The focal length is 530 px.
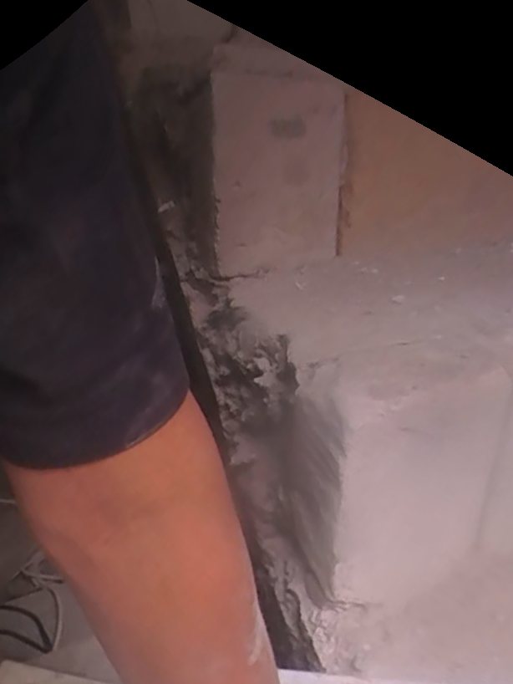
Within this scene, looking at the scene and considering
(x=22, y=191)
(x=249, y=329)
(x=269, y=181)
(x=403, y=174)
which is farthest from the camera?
(x=403, y=174)

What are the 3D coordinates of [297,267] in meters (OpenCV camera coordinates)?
(0.045, -0.081, 0.585)

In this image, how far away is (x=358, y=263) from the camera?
61.5cm

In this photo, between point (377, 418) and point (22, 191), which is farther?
point (377, 418)

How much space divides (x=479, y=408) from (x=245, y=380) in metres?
0.211

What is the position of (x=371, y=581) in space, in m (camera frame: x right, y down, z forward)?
(0.092, 0.192, 0.427)

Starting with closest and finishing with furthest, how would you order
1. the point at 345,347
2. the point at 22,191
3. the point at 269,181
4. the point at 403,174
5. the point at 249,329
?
the point at 22,191, the point at 345,347, the point at 249,329, the point at 269,181, the point at 403,174

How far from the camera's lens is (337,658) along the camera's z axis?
1.426 feet

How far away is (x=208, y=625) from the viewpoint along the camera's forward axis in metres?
0.219

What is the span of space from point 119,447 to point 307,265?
42.7cm

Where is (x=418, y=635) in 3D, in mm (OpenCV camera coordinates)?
(137, 249, 451)

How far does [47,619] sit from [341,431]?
0.858m

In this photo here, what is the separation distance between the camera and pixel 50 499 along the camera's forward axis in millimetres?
205

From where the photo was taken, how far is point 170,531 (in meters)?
0.213

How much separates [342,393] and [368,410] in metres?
0.026

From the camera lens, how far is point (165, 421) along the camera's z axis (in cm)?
21.1

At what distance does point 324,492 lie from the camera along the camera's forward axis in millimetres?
393

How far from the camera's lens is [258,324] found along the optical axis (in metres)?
0.490

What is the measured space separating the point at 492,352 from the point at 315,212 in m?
0.255

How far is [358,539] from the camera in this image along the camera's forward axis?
1.321ft

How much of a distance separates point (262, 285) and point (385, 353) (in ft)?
0.592

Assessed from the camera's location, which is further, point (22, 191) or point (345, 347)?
point (345, 347)

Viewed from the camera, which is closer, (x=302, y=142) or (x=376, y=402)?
(x=376, y=402)
